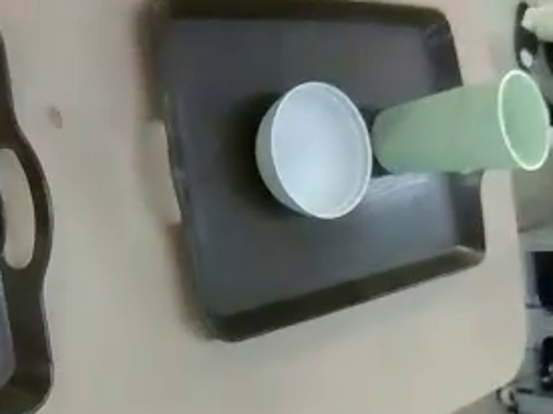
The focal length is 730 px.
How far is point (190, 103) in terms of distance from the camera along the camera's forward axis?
0.597 metres

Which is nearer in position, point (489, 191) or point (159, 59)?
point (159, 59)

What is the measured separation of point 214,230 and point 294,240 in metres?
0.086

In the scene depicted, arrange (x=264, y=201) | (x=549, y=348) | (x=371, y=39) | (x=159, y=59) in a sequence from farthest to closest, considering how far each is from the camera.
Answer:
(x=549, y=348) → (x=371, y=39) → (x=264, y=201) → (x=159, y=59)

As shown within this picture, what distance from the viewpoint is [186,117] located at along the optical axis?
1.951 ft

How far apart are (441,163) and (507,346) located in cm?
32.6

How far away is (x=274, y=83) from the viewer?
2.154 ft

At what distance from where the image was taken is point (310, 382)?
662mm

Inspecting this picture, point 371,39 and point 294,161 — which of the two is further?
point 371,39

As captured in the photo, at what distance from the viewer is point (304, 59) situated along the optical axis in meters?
0.684

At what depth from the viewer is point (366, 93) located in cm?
73.5

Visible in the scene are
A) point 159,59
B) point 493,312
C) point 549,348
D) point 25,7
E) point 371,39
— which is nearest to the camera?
point 25,7

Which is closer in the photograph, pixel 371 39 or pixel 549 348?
pixel 371 39

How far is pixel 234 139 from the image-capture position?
0.622m

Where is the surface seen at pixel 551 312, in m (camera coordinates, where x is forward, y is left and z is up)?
(2.292, -0.919, -0.316)

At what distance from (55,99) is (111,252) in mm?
124

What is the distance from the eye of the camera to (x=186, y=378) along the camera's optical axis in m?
0.575

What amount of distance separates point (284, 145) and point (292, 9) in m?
0.134

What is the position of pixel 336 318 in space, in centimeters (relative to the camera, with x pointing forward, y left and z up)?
(68.7, -5.8, -10.4)

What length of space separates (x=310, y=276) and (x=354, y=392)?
13.2 centimetres

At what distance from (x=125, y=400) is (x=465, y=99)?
387mm

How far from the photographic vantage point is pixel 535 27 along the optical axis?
2.686 meters

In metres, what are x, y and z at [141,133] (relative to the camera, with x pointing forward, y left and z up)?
(0.569, 0.104, 0.059)
